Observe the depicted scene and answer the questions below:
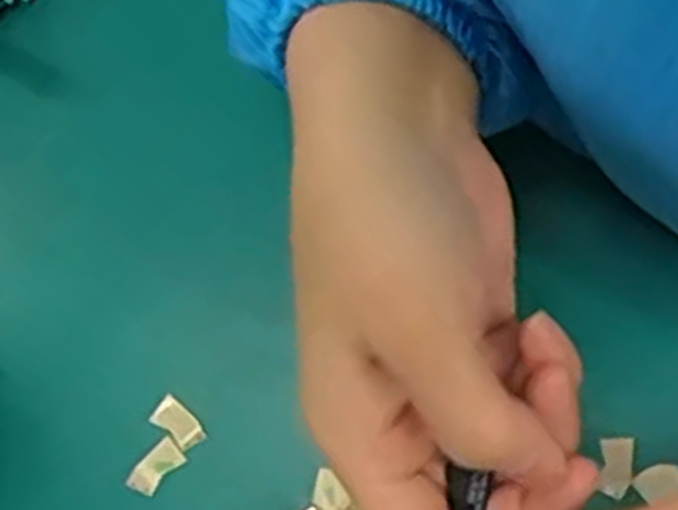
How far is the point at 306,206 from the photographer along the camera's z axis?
28.5 centimetres

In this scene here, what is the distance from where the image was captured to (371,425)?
0.924 ft

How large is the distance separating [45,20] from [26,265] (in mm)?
97

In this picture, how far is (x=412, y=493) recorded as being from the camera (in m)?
0.291

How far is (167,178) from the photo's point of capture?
1.417 ft

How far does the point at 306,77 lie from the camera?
30.9 centimetres

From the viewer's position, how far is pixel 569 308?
376mm

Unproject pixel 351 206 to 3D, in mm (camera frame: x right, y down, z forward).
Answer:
(4, -12, 278)

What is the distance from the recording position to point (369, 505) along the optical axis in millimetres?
290

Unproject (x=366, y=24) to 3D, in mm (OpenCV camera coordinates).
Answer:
(8, -63, 308)

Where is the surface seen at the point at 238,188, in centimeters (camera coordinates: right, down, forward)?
(-3.8, -2.5, 43.3)

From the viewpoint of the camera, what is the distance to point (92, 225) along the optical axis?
16.87 inches

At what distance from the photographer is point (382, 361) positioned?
275mm
